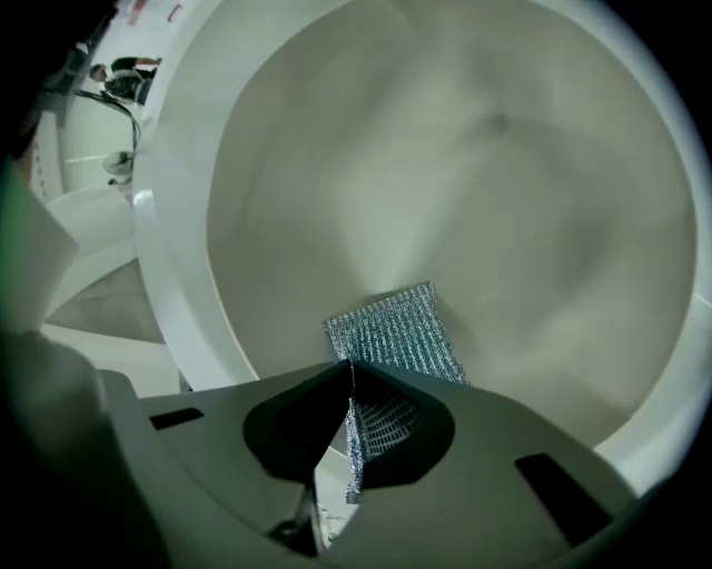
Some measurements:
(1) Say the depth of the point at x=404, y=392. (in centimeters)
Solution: ~6.5 centimeters
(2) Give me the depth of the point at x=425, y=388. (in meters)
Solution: ~0.066 meters
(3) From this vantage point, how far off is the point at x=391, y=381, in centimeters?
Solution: ~7.6 centimeters
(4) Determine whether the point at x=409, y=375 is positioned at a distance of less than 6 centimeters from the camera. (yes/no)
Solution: No
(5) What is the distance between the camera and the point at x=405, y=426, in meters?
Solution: ~0.062 meters
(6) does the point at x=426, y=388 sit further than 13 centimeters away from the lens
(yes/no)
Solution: No
